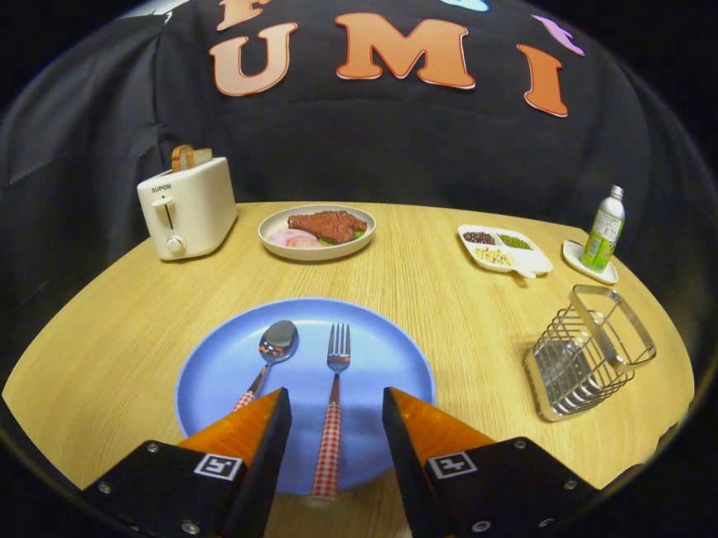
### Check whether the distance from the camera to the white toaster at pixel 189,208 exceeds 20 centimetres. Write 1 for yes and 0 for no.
1

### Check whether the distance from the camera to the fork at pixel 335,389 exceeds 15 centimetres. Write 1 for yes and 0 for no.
1

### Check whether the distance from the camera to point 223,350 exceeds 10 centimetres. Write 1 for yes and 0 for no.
1

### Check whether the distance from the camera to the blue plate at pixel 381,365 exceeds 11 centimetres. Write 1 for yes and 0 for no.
1

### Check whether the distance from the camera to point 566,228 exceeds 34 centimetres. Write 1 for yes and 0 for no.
1

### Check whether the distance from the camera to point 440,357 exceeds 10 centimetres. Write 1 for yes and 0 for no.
1

